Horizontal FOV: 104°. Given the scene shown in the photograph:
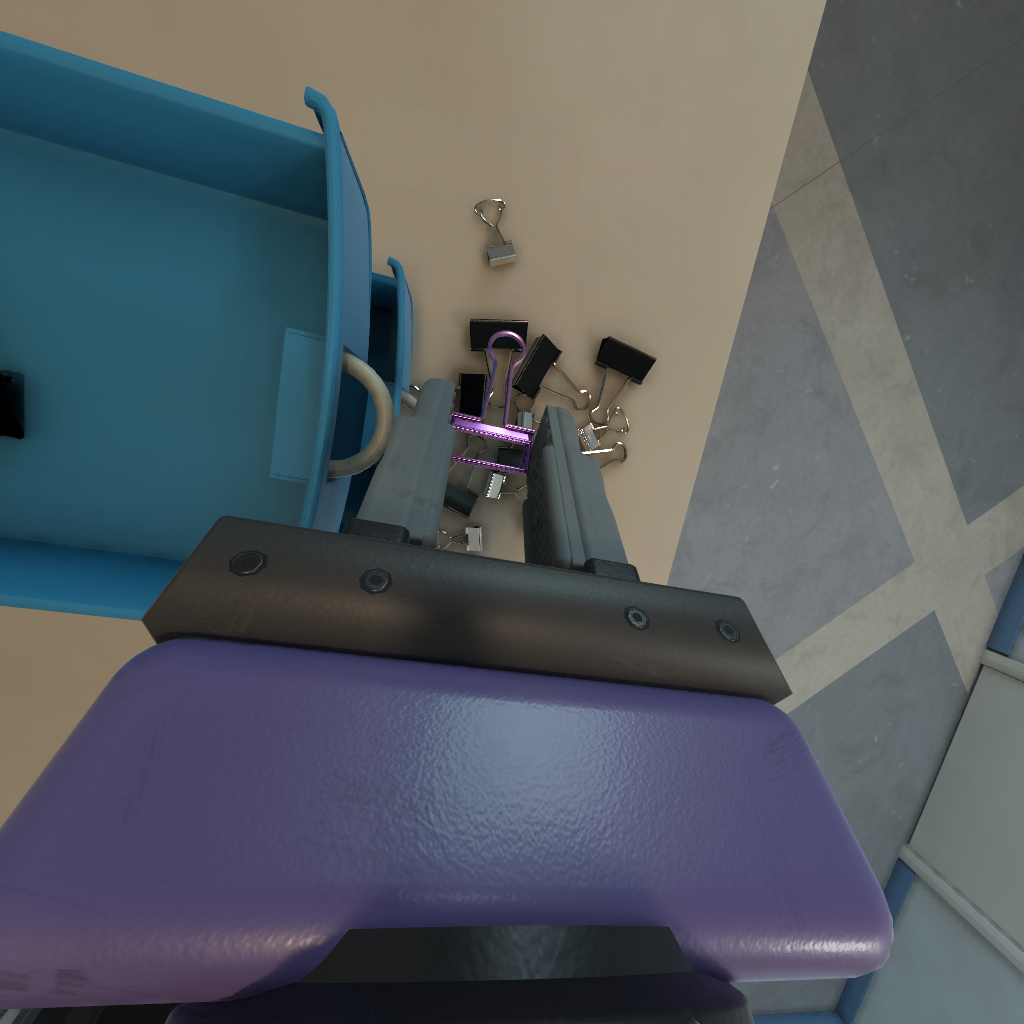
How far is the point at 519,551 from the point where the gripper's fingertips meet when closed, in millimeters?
198

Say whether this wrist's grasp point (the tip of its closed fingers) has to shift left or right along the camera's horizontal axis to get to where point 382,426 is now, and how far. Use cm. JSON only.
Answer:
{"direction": "left", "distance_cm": 3.6}

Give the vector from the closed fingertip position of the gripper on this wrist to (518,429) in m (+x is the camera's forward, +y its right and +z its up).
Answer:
(0.003, 0.009, 0.000)

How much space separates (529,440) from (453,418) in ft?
0.098

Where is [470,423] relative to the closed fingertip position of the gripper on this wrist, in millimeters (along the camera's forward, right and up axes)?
(1, -9, 2)

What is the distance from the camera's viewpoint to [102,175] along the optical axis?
0.132m

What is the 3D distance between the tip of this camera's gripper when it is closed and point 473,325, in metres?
0.169

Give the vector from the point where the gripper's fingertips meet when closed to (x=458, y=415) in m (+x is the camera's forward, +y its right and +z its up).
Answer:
(-0.001, -0.013, 0.004)

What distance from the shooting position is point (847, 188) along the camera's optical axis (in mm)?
1072

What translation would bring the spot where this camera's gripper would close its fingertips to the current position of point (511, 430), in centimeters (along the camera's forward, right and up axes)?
(0.3, 0.7, -0.1)

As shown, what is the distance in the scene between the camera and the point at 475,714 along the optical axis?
1.95 inches

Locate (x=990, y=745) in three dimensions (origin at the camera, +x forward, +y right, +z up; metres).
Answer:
(1.405, 1.680, -0.820)

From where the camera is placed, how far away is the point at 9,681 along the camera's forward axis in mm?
297

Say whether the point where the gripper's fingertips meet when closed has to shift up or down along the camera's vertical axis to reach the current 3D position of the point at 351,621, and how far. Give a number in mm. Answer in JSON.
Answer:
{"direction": "down", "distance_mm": 47}

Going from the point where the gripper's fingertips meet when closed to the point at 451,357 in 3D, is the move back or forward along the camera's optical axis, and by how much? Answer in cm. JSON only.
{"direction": "forward", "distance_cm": 15.1}

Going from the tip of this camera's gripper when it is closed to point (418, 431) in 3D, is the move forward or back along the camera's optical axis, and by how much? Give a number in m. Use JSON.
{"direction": "back", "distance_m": 0.041}

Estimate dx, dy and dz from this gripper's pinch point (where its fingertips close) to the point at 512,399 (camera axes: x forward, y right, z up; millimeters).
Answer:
(163, 7, 56)

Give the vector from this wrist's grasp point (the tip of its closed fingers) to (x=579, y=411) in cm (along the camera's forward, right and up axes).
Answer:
(17.3, 6.1, 4.9)
